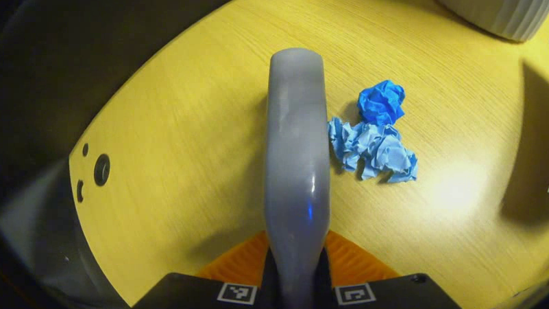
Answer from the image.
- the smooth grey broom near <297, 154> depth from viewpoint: 105 mm
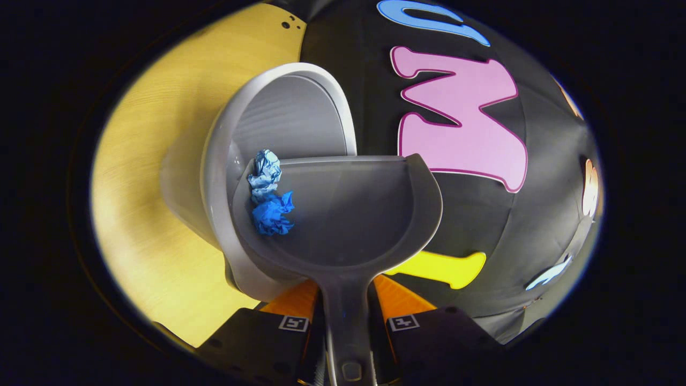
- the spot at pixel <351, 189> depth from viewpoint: 194 mm
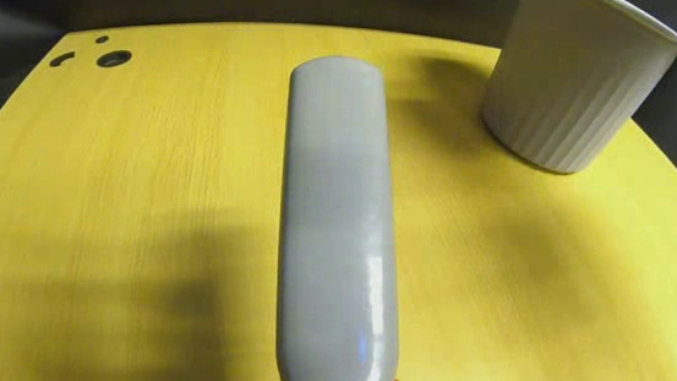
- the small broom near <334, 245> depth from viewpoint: 109 mm
